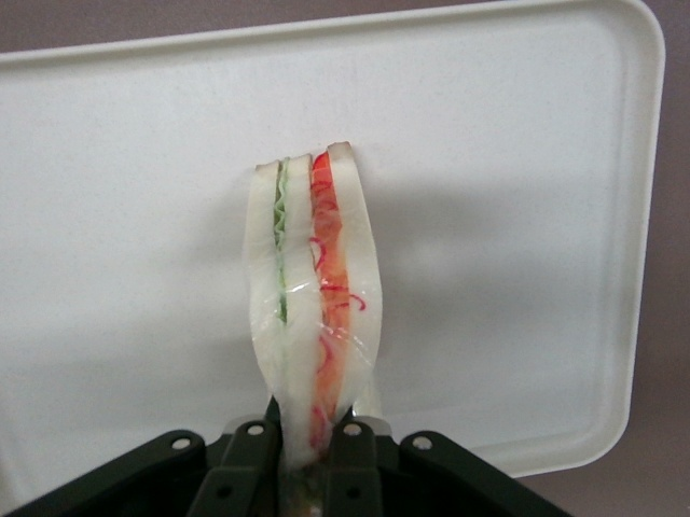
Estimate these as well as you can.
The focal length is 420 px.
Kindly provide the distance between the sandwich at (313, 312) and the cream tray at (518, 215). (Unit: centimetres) roughly 14.2 cm
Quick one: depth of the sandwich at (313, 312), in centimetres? Depth: 13.3 cm.
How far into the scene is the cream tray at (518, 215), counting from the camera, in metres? Roughly 0.223 m.
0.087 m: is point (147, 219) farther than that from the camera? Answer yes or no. Yes.
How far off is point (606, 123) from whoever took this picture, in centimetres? I'd say 21.3 cm.
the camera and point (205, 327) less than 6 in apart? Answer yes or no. No.
